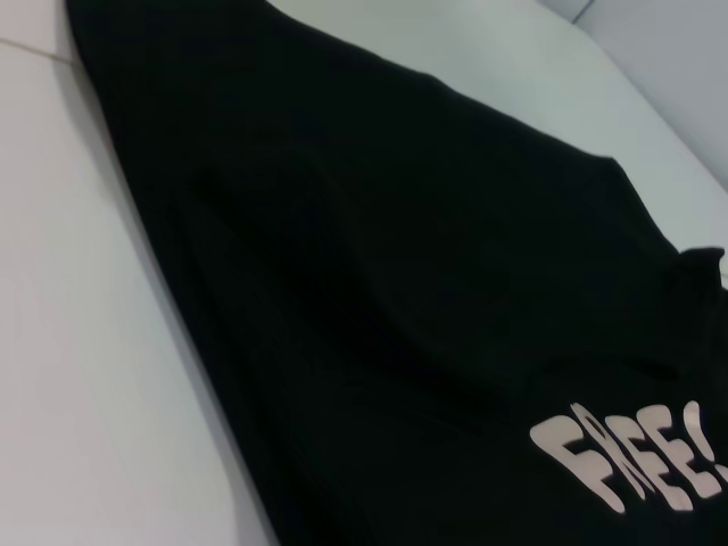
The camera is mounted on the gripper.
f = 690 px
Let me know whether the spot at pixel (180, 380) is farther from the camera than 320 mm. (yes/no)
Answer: No
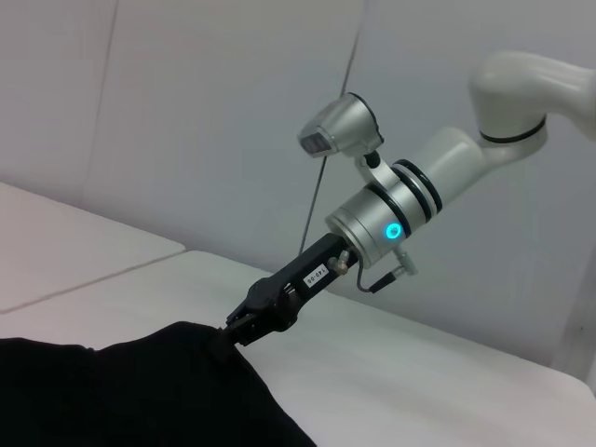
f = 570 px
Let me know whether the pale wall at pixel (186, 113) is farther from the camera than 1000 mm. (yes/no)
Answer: No
